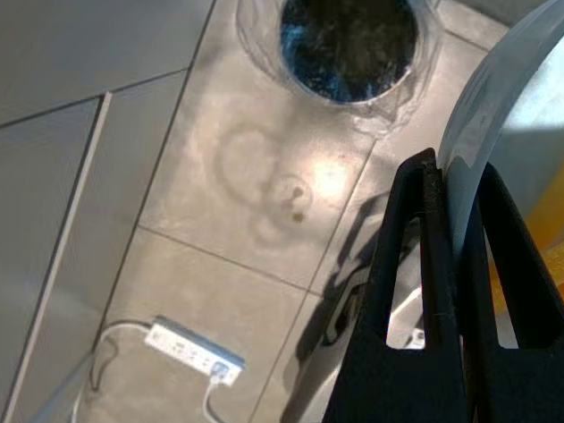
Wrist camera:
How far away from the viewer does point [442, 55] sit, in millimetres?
1040 millimetres
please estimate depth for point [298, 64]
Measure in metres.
0.809 metres
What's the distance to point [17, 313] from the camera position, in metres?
0.751 metres
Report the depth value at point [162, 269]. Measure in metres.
1.270 metres
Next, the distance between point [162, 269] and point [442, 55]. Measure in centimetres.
70.9 centimetres
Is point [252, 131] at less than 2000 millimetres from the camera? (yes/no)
Yes
